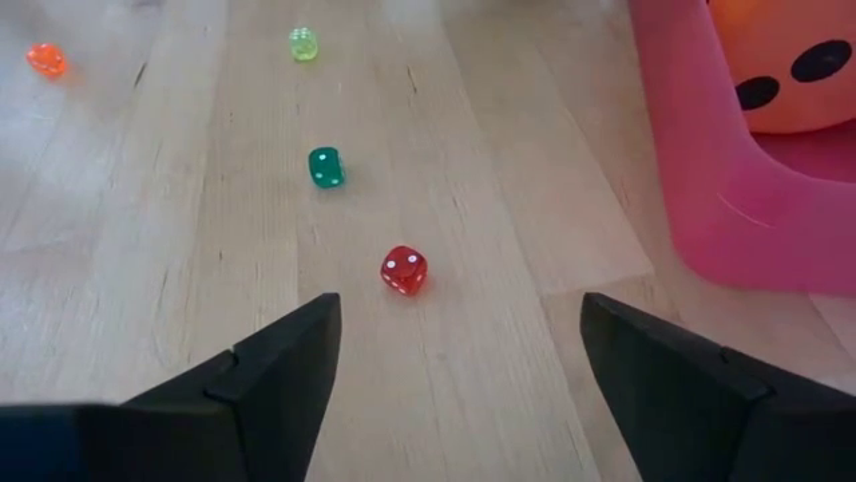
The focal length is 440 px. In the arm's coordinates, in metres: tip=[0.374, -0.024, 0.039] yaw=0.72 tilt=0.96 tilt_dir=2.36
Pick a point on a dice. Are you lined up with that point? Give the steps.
Dice: pixel (405, 265)
Going straight down, the gripper lands at: (470, 375)
Error right in the picture ≈ -0.022 m
Error up in the picture ≈ 0.038 m
Picture right, in the arm's axes = (cos(yaw), sin(yaw)) = (cos(0.72), sin(0.72)) = (0.752, 0.659)
Picture up, in the arm's axes = (-sin(yaw), cos(yaw)) = (-0.659, 0.752)
Move = error right × picture right + error up × picture up = -0.022 × (0.752, 0.659) + 0.038 × (-0.659, 0.752) = (-0.042, 0.014) m
Target = tip + move = (0.374, -0.024) + (-0.042, 0.014) = (0.332, -0.010) m
Distance to move = √((-0.042)² + 0.014²) = 0.044 m
Lined up (within 0.02 m)? 0.044 ≥ 0.02, so no
